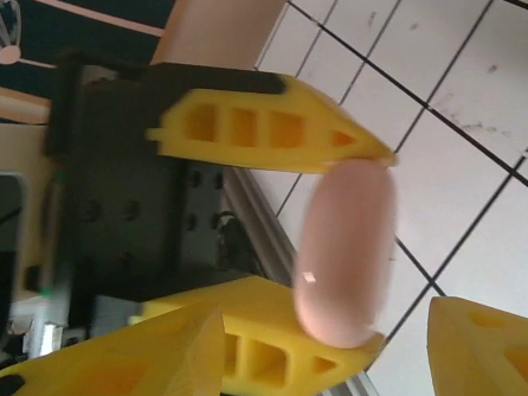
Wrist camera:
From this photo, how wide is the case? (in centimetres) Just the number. 2.3
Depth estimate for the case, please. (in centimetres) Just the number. 10.6
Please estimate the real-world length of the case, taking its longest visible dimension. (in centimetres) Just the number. 4.5
